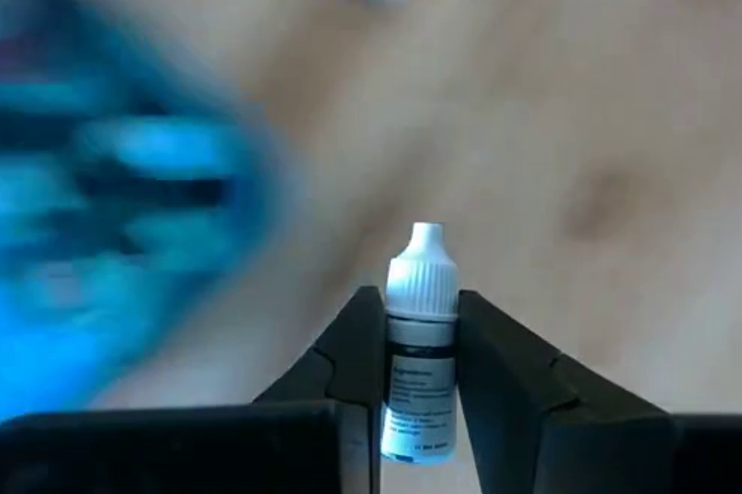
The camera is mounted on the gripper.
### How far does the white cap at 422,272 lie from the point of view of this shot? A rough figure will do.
That's 10 cm.

